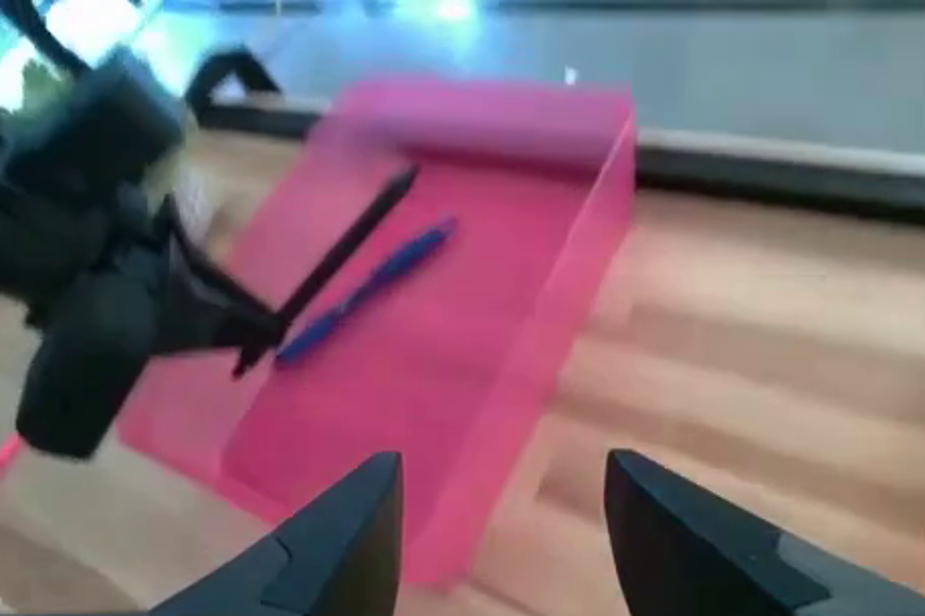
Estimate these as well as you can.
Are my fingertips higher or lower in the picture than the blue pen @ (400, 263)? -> Lower.
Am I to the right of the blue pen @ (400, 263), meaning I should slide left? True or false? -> True.
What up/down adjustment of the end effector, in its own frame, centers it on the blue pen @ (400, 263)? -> 26 mm down.
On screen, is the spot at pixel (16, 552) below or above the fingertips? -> Below.
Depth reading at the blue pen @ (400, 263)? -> 395 mm.
